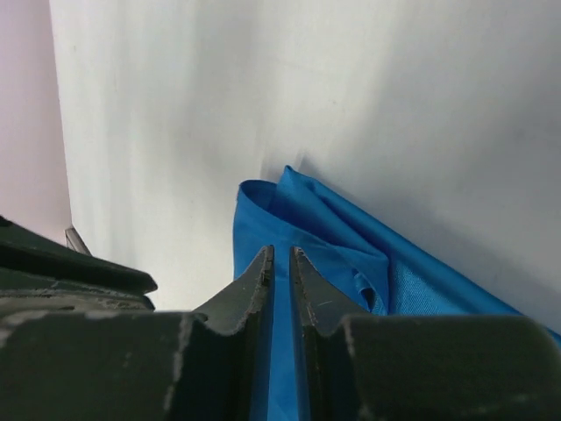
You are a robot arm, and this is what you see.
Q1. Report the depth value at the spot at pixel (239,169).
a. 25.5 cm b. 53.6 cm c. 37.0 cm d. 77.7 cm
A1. a

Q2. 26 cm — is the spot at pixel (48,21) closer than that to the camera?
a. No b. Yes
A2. a

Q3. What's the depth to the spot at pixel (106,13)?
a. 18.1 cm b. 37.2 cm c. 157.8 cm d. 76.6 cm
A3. b

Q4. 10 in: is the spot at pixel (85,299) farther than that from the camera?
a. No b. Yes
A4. a

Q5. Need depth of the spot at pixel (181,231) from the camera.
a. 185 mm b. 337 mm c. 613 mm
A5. b

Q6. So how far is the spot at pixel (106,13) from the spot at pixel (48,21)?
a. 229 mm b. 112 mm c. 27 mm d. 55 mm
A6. a

